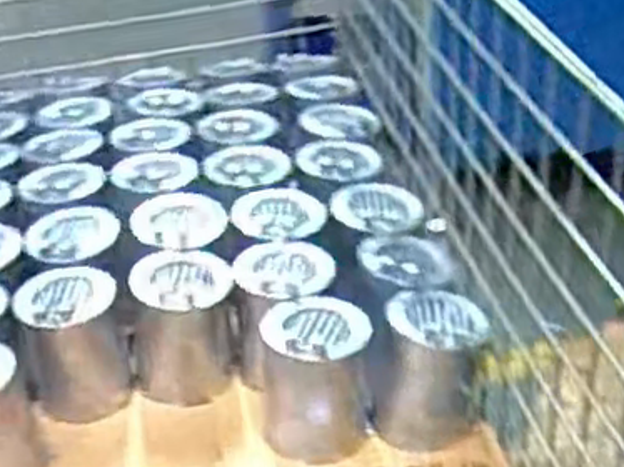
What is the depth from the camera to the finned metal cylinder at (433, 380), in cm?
93.0
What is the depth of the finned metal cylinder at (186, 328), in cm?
99.5
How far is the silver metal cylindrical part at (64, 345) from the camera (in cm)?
98.7
